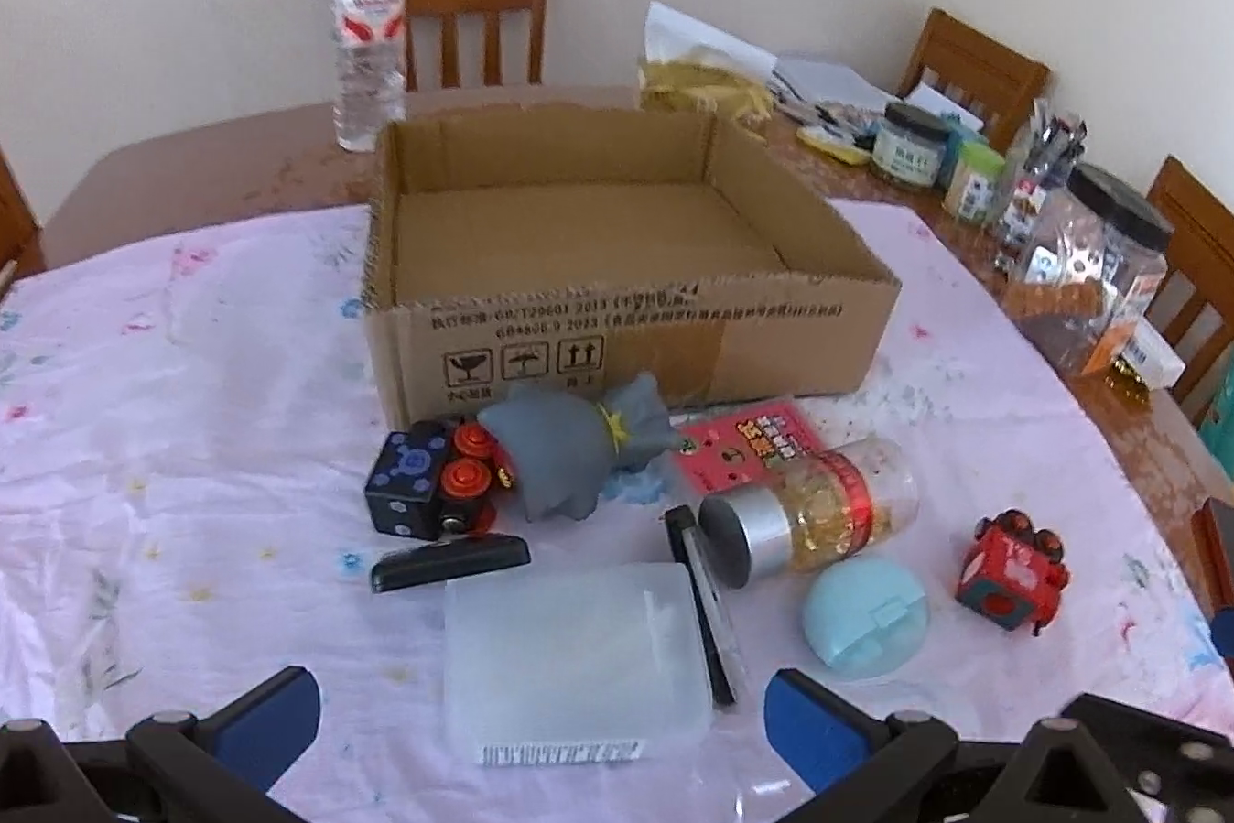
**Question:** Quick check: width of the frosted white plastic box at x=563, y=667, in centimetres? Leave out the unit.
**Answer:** 8.2

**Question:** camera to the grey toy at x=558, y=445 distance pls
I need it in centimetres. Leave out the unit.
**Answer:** 26.5

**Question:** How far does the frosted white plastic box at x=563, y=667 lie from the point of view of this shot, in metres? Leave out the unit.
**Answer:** 0.206

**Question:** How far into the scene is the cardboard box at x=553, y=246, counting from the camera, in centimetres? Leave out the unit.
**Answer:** 40.0

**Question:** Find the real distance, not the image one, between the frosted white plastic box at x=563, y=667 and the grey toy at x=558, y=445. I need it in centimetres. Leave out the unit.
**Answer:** 9.4

